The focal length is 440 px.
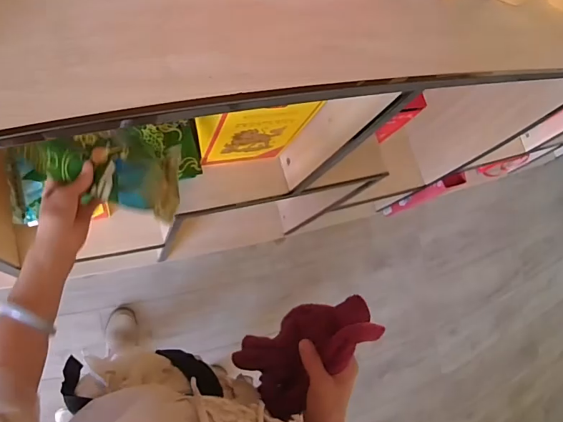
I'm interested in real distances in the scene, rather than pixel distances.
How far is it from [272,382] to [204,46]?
1.341 ft

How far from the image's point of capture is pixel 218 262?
59.18 inches

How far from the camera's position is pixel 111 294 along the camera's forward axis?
4.250 ft

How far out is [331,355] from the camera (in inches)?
18.44

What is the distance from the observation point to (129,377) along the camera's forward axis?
474mm

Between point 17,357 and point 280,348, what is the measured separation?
1.006 feet

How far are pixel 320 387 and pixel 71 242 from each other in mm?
323

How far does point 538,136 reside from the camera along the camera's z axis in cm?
135.0

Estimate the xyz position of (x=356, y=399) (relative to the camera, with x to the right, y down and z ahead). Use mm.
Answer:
(284, 662, 1444)

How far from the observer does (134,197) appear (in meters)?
0.504

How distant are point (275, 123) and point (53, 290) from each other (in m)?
0.389

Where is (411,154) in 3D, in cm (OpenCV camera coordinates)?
(41.3, -16.8, 133.7)

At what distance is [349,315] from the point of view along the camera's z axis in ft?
1.624

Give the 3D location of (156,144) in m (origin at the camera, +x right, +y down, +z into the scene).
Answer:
(-0.203, -0.109, 0.692)

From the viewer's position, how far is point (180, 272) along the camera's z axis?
1421 mm

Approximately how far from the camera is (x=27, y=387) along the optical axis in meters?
0.374

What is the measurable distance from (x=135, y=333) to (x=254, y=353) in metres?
0.835
